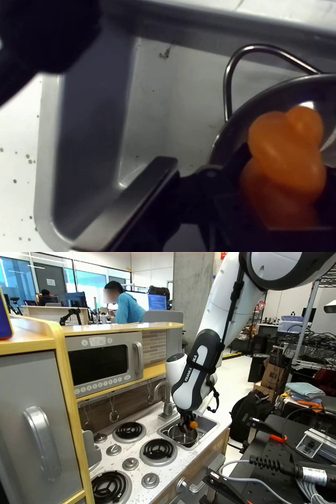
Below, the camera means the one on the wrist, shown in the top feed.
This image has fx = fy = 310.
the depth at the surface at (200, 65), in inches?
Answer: ~9.3 inches
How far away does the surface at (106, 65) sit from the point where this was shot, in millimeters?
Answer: ~234 millimeters
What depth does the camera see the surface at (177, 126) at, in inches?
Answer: ~9.9 inches
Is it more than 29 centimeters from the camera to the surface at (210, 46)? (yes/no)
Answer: no
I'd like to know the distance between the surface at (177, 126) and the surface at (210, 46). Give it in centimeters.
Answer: ~6.9 centimeters
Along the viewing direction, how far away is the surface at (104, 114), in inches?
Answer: ~9.7 inches
